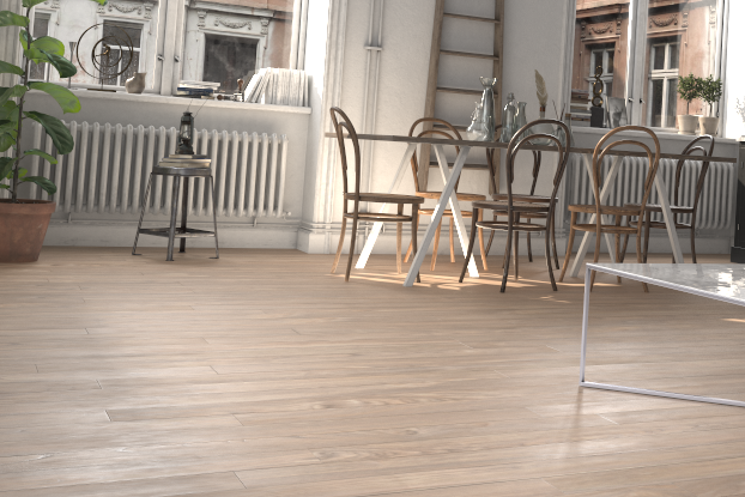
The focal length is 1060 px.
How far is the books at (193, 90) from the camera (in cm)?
683.6
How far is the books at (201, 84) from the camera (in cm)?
685.5
